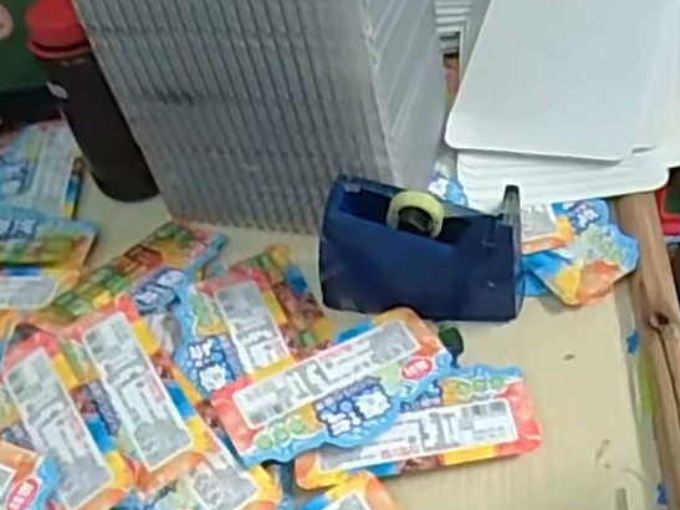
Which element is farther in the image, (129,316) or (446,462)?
(129,316)

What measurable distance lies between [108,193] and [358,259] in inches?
9.82

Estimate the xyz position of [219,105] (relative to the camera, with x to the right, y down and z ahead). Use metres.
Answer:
(-0.080, -0.100, 0.586)

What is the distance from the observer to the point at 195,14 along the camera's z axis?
0.535 meters

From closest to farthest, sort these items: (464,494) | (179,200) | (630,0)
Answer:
(464,494) < (179,200) < (630,0)

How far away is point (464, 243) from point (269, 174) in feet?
0.510

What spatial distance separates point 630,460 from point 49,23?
484 mm

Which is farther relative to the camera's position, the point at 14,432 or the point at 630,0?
the point at 630,0

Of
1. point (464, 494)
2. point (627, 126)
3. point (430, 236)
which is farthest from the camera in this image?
point (627, 126)

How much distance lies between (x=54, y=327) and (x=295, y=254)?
0.177 metres

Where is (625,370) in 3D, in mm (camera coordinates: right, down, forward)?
(182, 73, 539)

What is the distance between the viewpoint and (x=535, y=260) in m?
0.605

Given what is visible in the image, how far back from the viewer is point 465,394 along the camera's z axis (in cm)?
53.7

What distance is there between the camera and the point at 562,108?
851 mm

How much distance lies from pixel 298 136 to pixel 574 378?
24.2 cm

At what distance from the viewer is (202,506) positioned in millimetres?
498

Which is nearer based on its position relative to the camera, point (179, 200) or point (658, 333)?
point (658, 333)

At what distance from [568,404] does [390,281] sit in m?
0.142

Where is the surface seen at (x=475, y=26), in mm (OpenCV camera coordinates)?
(126, -212, 798)

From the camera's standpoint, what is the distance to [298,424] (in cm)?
52.3

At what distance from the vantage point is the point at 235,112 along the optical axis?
58.6 centimetres

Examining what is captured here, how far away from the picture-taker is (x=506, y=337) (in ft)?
1.868

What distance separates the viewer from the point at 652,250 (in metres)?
0.586
